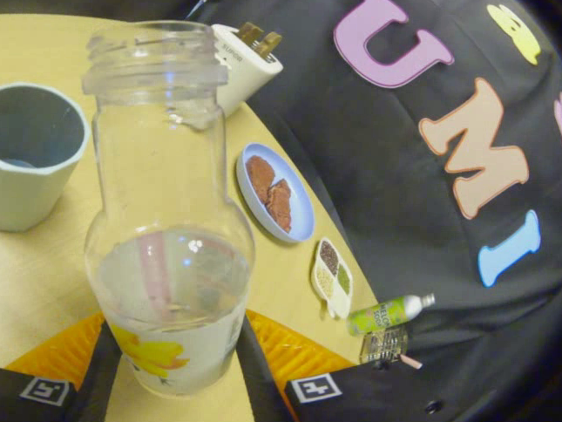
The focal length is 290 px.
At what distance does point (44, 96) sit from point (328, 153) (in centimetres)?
77.0

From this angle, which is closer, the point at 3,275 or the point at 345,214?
the point at 3,275

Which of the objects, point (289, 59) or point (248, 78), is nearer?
point (248, 78)

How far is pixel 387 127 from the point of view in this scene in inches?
28.82

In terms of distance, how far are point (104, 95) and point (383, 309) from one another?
56.1 centimetres

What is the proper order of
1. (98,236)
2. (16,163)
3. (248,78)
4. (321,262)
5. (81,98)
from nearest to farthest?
(98,236)
(16,163)
(81,98)
(248,78)
(321,262)

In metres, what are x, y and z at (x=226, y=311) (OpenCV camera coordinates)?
(-0.017, 0.041, 0.094)

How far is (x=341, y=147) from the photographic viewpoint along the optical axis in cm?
81.1

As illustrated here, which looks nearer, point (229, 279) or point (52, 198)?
point (229, 279)

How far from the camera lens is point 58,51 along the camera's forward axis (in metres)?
0.270

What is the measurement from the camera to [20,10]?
0.742ft

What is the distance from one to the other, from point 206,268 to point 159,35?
0.080m

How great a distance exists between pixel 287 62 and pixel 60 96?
78.7 cm

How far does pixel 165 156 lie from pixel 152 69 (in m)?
0.027

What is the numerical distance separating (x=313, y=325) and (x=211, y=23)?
3.513 ft

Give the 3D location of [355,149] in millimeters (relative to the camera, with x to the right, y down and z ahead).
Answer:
(224, -194, 794)

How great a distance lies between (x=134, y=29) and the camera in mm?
53

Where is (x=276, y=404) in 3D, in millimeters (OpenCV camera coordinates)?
(6, 69, 70)

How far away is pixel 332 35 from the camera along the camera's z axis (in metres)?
0.686

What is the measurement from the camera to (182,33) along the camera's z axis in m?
0.059

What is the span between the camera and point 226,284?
9.0 cm

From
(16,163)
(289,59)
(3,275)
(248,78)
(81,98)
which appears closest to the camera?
(3,275)

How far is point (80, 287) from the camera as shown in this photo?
0.610 feet
